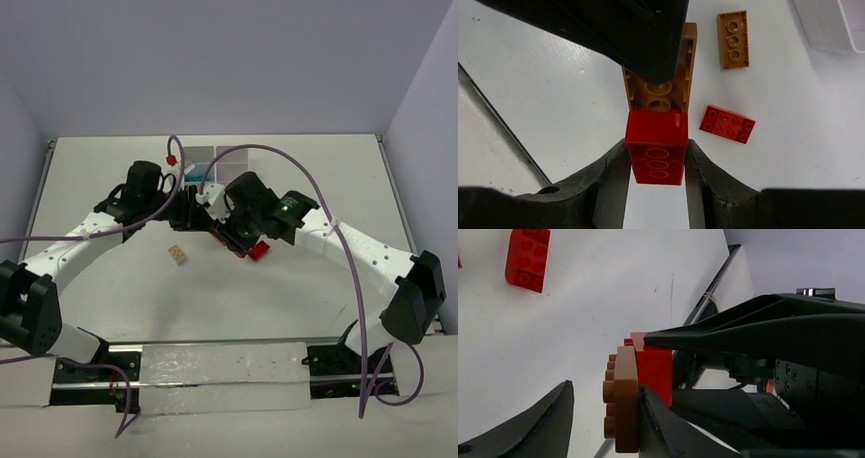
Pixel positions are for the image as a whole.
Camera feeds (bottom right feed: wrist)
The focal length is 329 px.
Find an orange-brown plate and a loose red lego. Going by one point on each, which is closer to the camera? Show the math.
Orange-brown plate: at (625, 397), depth ≈ 12.6 cm
Loose red lego: at (529, 254), depth ≈ 30.5 cm
Comparison: 12.6 < 30.5
Closer to the camera: orange-brown plate
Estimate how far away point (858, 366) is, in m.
0.100
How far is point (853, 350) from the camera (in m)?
0.102
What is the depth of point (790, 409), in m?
0.179
